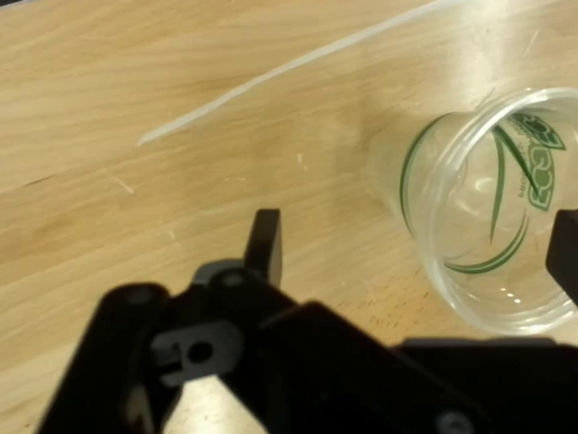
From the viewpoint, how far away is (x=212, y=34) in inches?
9.52

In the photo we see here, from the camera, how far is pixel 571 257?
0.453 feet

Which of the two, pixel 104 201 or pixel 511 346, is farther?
pixel 104 201

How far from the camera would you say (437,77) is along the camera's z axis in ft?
0.88

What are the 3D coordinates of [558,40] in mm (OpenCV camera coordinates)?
(161, -105, 277)

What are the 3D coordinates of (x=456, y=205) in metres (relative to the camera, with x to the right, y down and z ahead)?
(0.097, -0.007, 0.275)

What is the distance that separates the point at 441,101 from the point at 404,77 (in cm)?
2.7

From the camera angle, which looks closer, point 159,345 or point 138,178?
point 159,345

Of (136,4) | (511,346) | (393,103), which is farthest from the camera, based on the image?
(393,103)

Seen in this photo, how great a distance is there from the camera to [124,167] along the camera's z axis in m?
0.25

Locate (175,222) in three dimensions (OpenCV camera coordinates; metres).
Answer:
(-0.059, 0.003, 0.259)

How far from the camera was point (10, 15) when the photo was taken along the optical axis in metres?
0.23

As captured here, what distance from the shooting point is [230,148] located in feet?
0.84

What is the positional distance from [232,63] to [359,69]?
68 mm

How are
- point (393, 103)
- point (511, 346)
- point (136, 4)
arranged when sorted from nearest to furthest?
point (511, 346) < point (136, 4) < point (393, 103)

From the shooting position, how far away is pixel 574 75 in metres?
0.28

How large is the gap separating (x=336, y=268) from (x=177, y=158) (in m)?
0.11

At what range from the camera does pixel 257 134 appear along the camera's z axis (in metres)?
0.26

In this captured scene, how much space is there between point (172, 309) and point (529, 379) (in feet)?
0.23

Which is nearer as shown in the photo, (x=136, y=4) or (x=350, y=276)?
(x=136, y=4)

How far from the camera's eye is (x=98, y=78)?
0.24 metres

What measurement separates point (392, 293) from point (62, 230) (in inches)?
7.26

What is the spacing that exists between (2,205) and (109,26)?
0.10m
